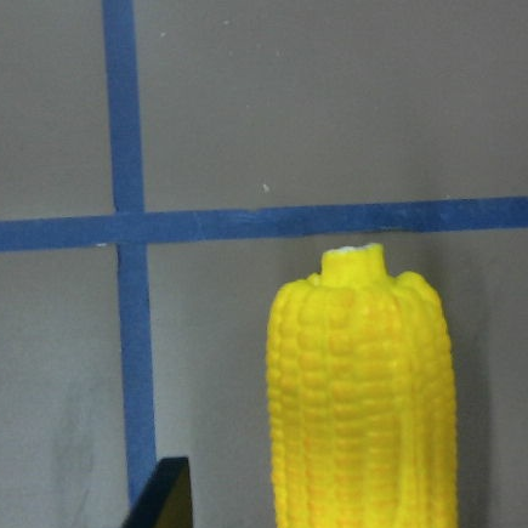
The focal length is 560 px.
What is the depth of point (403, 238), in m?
0.18
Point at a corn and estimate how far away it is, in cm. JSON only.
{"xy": [361, 378], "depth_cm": 13.8}
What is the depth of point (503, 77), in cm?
17.5
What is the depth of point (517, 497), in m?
0.18
